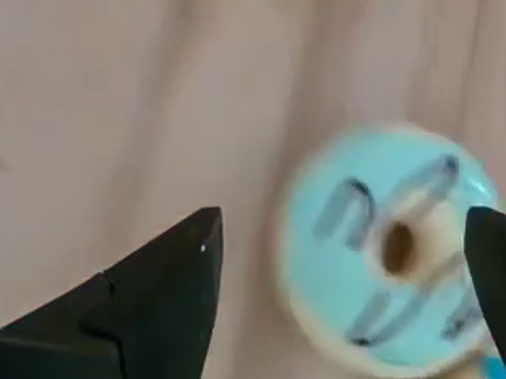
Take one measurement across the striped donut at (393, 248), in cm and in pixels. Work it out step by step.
Real size ≈ 8.1 cm
Edges: (373, 375), (394, 126)
Apparent size = √((394 - 373)² + (375 - 126)²) = 250 px
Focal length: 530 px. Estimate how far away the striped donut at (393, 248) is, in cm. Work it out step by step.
Depth = focal length × real size / apparent size = 530 × 8.1 / 250 = 17.2 cm
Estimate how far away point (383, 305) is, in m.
0.17
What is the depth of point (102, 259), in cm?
17.2
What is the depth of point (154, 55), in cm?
18.5
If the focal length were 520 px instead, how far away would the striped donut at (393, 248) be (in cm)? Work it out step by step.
Depth = focal length × real size / apparent size = 520 × 8.1 / 250 = 16.8 cm
